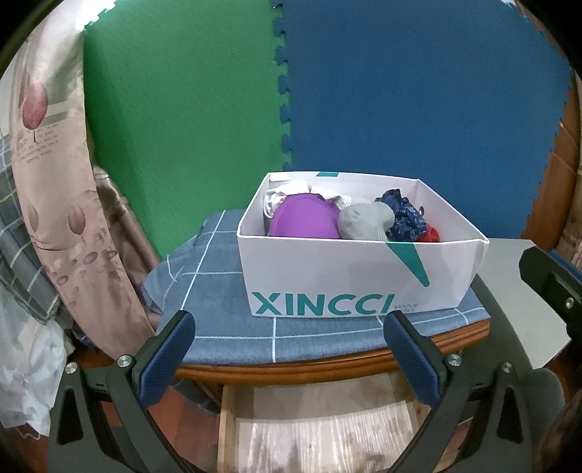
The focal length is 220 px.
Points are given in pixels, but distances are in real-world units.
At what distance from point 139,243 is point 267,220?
19.97 inches

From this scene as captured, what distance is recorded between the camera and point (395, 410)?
30.6 cm

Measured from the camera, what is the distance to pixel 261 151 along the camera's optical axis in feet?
1.633

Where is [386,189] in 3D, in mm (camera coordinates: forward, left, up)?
(377, -177, 106)

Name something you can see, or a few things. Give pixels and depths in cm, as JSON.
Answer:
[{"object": "drawer", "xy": [317, 433], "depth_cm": 29.2}, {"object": "white box", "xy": [349, 280], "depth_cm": 21.8}, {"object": "blue cloth", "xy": [218, 309], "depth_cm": 26.5}]

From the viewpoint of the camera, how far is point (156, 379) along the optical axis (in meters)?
0.063

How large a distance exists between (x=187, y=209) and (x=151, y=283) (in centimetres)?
23.3

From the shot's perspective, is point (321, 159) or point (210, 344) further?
point (321, 159)

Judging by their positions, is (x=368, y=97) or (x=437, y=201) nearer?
(x=437, y=201)

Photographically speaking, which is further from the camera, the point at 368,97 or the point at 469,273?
the point at 368,97

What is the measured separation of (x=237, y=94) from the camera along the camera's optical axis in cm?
41.5

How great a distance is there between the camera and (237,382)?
8.10 inches

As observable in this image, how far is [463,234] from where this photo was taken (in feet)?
0.775

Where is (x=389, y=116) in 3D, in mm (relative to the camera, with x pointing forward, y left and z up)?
(419, -228, 303)

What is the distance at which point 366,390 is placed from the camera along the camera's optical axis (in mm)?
354

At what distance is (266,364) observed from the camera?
8.07 inches

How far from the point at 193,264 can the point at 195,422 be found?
50.0cm

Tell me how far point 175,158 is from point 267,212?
38.3 centimetres
